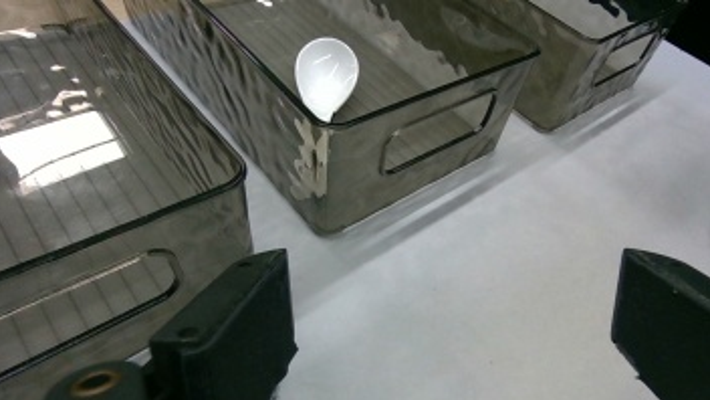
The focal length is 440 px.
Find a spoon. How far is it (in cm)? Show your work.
Pixel: (325, 63)
Edge pixels: (300, 54), (350, 95)
Span in the image = sqrt((350 - 300)**2 + (95 - 54)**2) = 65 px
Real span ~ 4.5 cm
Depth = focal length * real span / span in the image = 440 * 4.5 / 65 = 30.5 cm
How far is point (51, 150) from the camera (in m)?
0.23
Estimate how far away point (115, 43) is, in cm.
20.7
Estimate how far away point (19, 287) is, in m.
0.12
